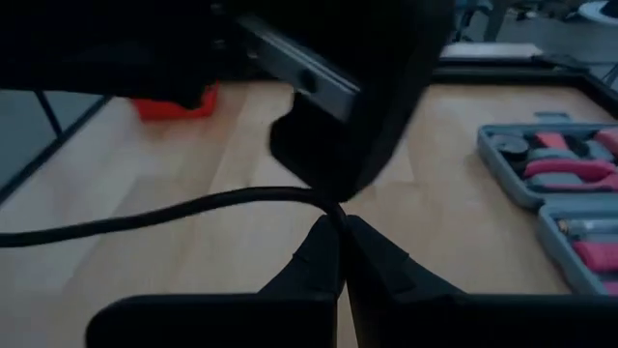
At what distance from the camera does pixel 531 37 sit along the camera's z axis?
9.511 feet

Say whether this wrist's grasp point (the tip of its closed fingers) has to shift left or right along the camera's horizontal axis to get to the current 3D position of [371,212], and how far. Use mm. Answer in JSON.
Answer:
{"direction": "right", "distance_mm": 47}

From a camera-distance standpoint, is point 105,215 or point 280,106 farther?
point 280,106

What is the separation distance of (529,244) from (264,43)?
0.30m

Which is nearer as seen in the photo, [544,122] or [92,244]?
[92,244]

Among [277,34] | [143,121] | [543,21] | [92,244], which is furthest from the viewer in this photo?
[543,21]

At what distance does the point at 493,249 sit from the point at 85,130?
1.628 feet

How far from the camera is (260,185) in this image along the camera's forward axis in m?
0.33

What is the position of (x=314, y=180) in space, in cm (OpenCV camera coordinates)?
(0.1, 0.1, 9.2)

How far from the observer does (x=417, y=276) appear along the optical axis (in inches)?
2.52

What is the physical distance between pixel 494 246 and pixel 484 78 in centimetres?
33.8

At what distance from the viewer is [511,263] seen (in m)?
0.26

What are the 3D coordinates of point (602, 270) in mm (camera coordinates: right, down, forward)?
(221, 72, 237)

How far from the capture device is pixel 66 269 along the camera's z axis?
0.26 metres

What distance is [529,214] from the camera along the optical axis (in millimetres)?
301

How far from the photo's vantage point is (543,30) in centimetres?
302.5

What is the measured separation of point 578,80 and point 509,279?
1.404 ft

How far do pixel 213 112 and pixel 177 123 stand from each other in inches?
2.03

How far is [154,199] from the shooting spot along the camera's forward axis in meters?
0.32

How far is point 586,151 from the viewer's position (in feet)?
1.15

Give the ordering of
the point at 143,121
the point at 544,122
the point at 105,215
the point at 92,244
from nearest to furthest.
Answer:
the point at 92,244, the point at 105,215, the point at 544,122, the point at 143,121

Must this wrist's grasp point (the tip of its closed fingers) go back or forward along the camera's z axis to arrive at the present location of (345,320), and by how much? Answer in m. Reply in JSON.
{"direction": "forward", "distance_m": 0.118}

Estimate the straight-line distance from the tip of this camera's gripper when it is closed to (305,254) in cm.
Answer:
3.7

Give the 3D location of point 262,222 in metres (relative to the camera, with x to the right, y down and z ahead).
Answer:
(-0.047, 0.045, 0.295)

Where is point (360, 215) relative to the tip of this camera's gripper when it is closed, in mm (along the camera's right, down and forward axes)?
(36, 20, 193)

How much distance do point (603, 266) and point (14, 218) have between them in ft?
1.69

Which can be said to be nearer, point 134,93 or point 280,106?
point 134,93
